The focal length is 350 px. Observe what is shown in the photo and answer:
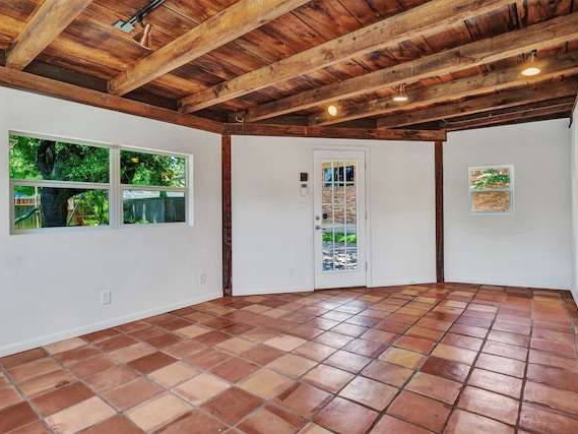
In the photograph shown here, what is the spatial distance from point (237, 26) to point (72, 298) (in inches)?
105

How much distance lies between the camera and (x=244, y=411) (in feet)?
6.53

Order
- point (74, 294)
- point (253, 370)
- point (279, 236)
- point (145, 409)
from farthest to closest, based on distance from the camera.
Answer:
point (279, 236) > point (74, 294) > point (253, 370) > point (145, 409)

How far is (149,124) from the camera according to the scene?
12.0 feet

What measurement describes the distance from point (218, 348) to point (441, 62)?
296 centimetres

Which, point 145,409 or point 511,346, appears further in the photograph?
point 511,346

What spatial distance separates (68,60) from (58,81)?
0.77 ft

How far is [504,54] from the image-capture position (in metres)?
2.59

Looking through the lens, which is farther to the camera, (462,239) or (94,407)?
(462,239)

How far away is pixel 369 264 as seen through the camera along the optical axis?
5.01 metres

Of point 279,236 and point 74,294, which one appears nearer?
point 74,294

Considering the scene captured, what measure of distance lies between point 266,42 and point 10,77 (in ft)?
6.68

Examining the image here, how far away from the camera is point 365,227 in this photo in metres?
4.99

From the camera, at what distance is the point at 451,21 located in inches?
82.2

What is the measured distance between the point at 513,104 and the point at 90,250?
4.65 m

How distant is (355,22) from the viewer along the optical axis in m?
2.36

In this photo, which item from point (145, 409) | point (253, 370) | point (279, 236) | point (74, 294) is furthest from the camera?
point (279, 236)

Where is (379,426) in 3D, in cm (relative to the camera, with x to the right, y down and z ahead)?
(48, 111, 186)

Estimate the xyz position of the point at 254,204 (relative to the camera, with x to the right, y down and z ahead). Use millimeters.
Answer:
(-457, -161, 4561)

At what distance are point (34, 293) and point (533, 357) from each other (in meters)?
4.02

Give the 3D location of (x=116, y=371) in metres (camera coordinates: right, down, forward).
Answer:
(-1.24, 1.11, 2.46)

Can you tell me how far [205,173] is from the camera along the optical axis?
424cm

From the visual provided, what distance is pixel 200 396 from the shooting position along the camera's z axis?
214 centimetres
